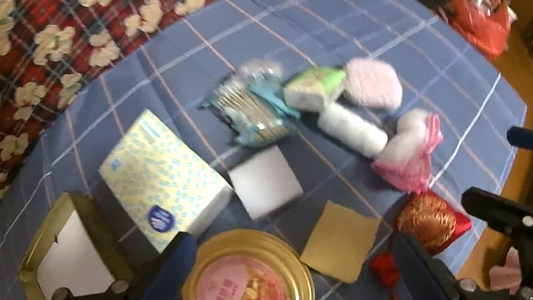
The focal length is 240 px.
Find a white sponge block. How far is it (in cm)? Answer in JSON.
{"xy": [264, 183], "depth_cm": 23.4}
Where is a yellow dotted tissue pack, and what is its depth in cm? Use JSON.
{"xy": [169, 190], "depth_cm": 20.1}
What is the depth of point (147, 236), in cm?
18.9
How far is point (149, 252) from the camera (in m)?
0.230
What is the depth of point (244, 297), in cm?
17.7
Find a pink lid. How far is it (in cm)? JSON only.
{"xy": [242, 295], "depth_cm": 17.7}
